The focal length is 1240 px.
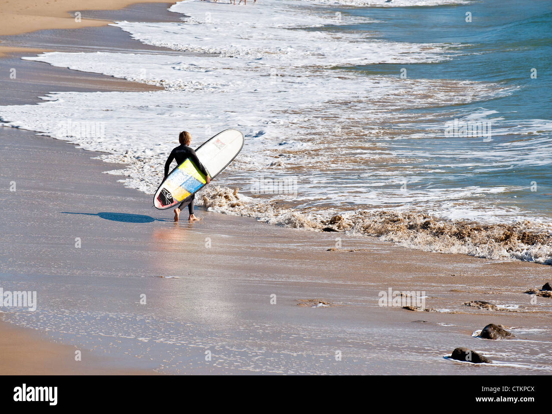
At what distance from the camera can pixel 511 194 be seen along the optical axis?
19.4 meters

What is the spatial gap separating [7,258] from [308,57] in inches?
1808

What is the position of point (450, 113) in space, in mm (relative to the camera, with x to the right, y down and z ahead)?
(4588, -2451, 32727)

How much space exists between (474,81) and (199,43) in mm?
24304

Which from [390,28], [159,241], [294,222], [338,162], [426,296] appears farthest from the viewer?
[390,28]

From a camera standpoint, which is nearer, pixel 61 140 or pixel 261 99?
pixel 61 140

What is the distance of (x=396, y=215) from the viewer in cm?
1721

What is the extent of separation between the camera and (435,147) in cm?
2602

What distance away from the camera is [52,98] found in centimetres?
3524

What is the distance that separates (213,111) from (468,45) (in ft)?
98.0

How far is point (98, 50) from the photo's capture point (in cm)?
5511

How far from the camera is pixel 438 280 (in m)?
12.3

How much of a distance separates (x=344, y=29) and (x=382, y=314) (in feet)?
228

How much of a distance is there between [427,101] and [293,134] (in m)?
8.95

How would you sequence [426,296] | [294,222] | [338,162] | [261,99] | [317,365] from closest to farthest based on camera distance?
[317,365] < [426,296] < [294,222] < [338,162] < [261,99]

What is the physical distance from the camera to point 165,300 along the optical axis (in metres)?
9.94

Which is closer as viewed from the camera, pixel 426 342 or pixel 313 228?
pixel 426 342

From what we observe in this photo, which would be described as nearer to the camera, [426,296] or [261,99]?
[426,296]

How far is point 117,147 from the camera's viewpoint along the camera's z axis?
2581 centimetres

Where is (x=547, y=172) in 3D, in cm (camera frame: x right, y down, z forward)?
(481, -62, 2199)

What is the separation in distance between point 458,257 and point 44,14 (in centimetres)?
6340

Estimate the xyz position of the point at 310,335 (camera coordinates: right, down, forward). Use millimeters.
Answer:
(243, 914, 8852)

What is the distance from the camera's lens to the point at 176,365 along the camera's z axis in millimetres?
7464
